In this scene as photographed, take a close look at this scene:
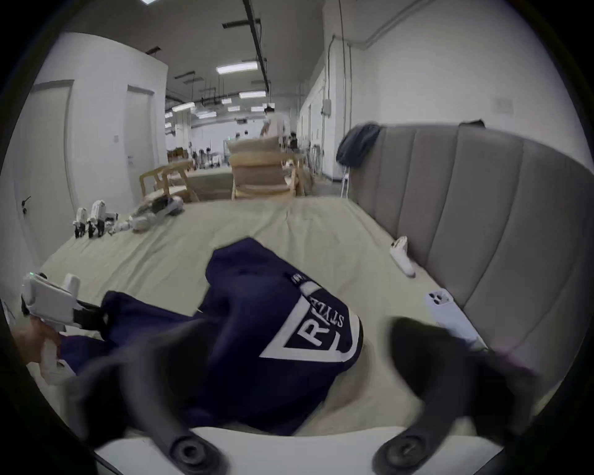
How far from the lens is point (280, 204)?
779 millimetres

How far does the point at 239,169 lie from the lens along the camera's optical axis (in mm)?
1179

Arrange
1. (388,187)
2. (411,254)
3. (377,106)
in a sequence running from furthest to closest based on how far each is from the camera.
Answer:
(377,106), (388,187), (411,254)

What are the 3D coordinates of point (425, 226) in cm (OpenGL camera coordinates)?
(32.2, 2.9, -36.7)

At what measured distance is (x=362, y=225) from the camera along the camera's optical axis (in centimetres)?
59.2

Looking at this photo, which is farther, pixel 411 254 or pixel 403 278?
pixel 411 254

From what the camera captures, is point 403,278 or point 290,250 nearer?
point 403,278

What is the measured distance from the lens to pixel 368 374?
0.186 meters

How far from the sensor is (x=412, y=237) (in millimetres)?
419

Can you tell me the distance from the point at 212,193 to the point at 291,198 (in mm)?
1416

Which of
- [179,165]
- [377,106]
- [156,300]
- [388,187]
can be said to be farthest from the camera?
[377,106]

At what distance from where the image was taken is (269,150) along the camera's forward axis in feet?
3.493

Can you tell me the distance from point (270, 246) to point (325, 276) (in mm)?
179

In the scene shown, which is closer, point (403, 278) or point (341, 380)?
point (341, 380)

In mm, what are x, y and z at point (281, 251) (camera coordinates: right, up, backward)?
(-41, -35, -449)

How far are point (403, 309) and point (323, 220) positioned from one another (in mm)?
414

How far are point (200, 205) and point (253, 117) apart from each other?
704.4 cm

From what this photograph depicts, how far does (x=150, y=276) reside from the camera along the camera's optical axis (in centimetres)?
34.0

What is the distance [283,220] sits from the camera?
626 millimetres

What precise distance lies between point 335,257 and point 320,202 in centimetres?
42.9

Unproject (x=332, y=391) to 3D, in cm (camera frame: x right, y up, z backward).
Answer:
(4.6, -20.1, -17.0)

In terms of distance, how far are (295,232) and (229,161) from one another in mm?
920

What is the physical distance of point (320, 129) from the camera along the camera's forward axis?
365.9 cm
